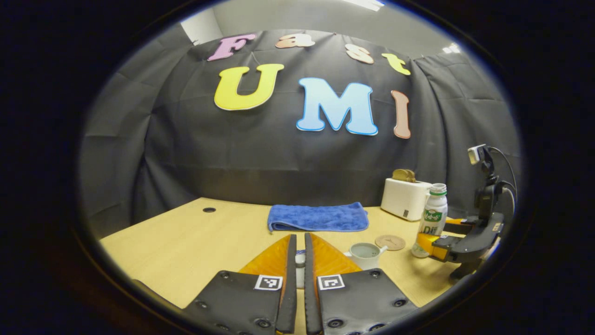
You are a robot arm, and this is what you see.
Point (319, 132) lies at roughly 66.3 centimetres from the camera.
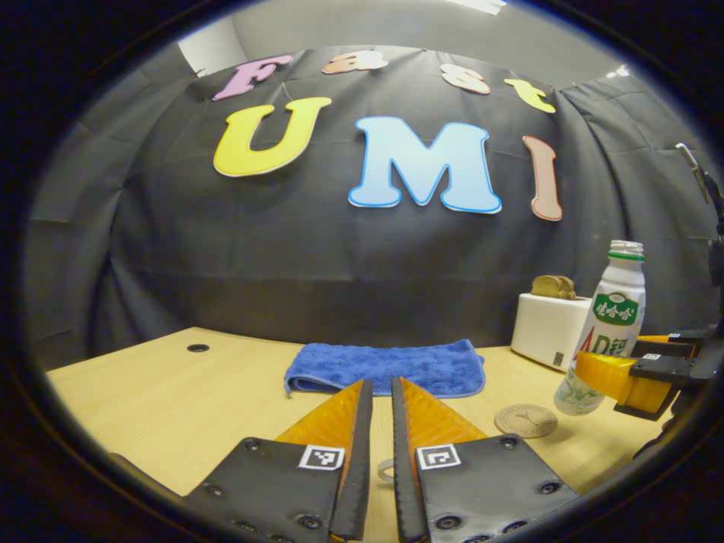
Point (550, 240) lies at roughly 56.3 centimetres from the camera.
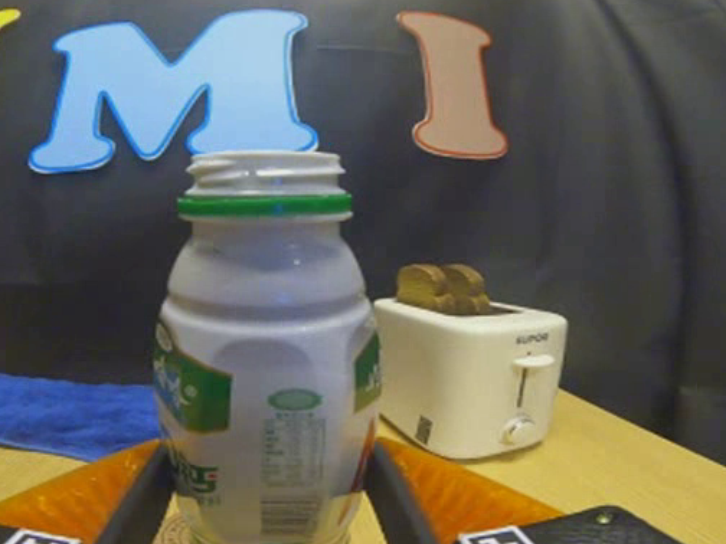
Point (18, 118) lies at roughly 39.7 centimetres from the camera.
